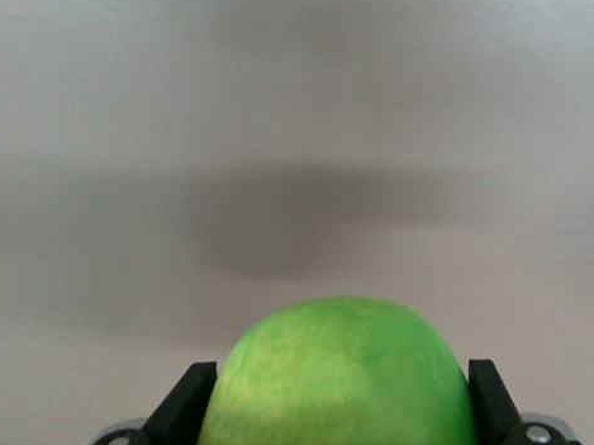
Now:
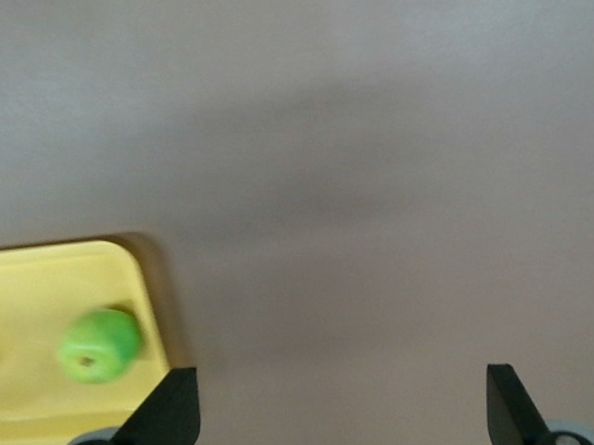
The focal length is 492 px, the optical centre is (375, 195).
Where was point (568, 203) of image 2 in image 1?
[521, 240]
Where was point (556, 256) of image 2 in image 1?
[481, 315]
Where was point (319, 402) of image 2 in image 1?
[100, 418]
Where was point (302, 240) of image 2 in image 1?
[81, 190]
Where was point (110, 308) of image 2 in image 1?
out of view
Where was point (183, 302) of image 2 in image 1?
out of view
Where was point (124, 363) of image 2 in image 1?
out of view
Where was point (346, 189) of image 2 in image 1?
[157, 125]
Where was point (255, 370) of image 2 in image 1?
[8, 357]
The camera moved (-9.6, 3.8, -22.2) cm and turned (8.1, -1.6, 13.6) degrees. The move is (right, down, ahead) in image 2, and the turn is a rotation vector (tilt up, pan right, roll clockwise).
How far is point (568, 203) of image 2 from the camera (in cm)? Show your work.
Same point in image 1: (521, 240)
Lens distortion: small
Without the rotation = (521, 240) rotated by (-8.1, 1.6, -13.6) degrees = (554, 273)
Shift in y = 273 − 203 = 70 px
Pixels from centre = 273 − 195 = 78 px
Depth = (focal length × move down − pixels from centre × move ahead) ÷ shift = (492 × 3.8 − 78 × (-22.2)) ÷ 70 = (1869.6 − (-1731.6)) ÷ 70 = 3601.2 ÷ 70 = 51.4 cm
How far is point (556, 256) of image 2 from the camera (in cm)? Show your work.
Same point in image 1: (481, 315)
Lens distortion: small
Without the rotation = (481, 315) rotated by (-8.1, 1.6, -13.6) degrees = (535, 360)
Shift in y = 360 − 256 = 104 px
Pixels from centre = 360 − 195 = 165 px
Depth = (focal length × move down − pixels from centre × move ahead) ÷ shift = (492 × 3.8 − 165 × (-22.2)) ÷ 104 = (1869.6 − (-3663)) ÷ 104 = 5532.6 ÷ 104 = 53.2 cm
